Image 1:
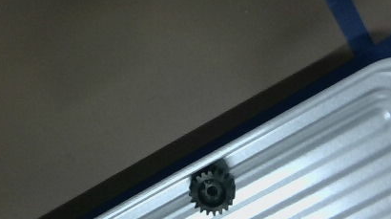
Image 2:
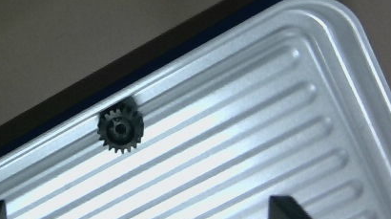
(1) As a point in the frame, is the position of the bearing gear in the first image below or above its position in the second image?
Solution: below
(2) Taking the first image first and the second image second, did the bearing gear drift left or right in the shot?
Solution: left
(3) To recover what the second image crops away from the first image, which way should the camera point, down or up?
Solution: up
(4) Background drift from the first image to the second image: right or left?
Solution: left
